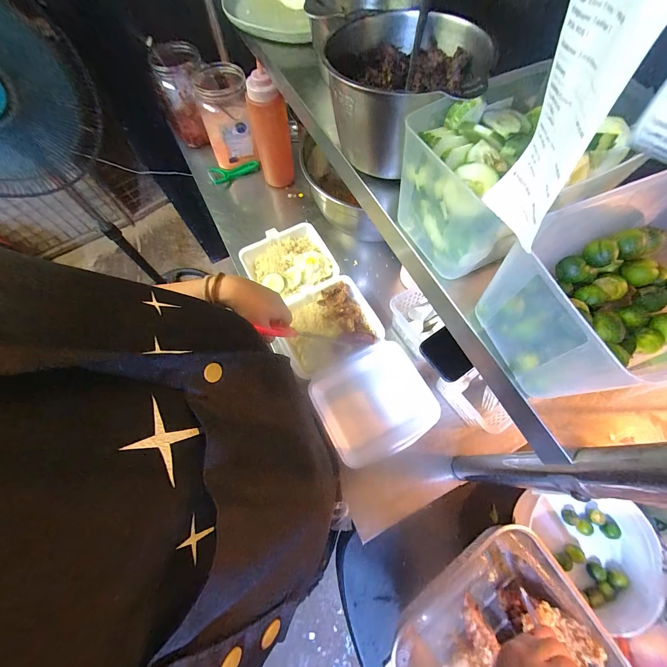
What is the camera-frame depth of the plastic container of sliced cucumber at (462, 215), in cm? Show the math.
Opposite edges: (398, 207), (650, 97)
True size across the line of sight ≈ 25.9 cm
Size in pixels = √((650 - 398)² + (207 - 97)²) = 275 px
Focal length ≈ 300 px
Depth = focal length · true size / size in pixels = 300 · 25.9 / 275 = 28.3 cm
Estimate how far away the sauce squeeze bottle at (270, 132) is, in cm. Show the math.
Opposite edges: (259, 62), (281, 188)
True size across the line of sight ≈ 29.2 cm
Size in pixels = √((281 - 259)² + (188 - 62)²) = 128 px
Depth = focal length · true size / size in pixels = 300 · 29.2 / 128 = 68.4 cm
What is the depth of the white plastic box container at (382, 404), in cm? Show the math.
Opposite edges: (326, 433), (425, 380)
True size across the line of sight ≈ 20.5 cm
Size in pixels = √((425 - 326)² + (433 - 380)²) = 112 px
Depth = focal length · true size / size in pixels = 300 · 20.5 / 112 = 54.9 cm
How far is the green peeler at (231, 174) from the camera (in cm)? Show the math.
Opposite edges: (209, 177), (260, 168)
True size across the line of sight ≈ 13.5 cm
Size in pixels = √((260 - 209)² + (177 - 168)²) = 52 px
Depth = focal length · true size / size in pixels = 300 · 13.5 / 52 = 77.9 cm
